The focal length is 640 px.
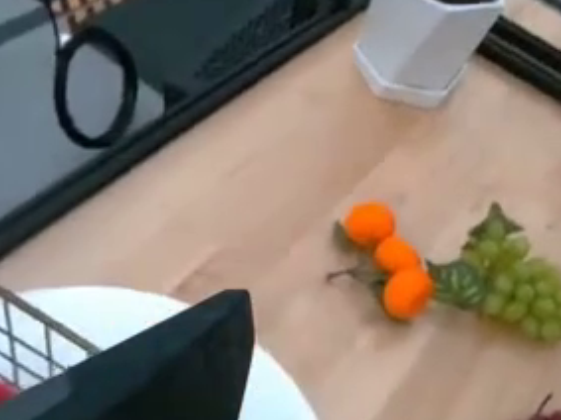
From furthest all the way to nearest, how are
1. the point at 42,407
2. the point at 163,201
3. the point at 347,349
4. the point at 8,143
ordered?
1. the point at 8,143
2. the point at 163,201
3. the point at 347,349
4. the point at 42,407

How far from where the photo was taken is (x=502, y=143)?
0.683m

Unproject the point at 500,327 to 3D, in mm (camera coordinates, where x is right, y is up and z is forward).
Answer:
(192, -104, 539)

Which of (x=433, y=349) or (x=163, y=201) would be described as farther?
(x=163, y=201)

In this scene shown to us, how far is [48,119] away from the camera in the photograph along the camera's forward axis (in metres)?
1.778

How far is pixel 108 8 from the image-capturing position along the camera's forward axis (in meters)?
2.064

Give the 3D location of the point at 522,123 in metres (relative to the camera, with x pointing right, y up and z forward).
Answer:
(0.279, 0.100, 0.707)

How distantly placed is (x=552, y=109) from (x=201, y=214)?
0.433 m

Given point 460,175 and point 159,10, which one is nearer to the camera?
point 460,175

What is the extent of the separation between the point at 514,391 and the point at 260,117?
36.1cm

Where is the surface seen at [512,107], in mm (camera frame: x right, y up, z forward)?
(272, 121, 722)

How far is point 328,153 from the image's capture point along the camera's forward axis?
2.127 ft

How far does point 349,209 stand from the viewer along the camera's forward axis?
1.996 ft

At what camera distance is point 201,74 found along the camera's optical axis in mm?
1127

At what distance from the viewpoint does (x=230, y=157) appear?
632 millimetres

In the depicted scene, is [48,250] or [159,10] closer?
[48,250]

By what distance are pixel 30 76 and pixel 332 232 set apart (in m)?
1.500

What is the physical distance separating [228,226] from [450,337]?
0.707 ft

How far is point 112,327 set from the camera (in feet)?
1.689

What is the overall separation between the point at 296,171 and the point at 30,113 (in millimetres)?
1336

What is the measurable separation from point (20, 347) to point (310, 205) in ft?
0.836

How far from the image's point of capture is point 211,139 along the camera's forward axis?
64.3 cm

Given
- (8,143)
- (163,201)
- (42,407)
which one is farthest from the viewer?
(8,143)
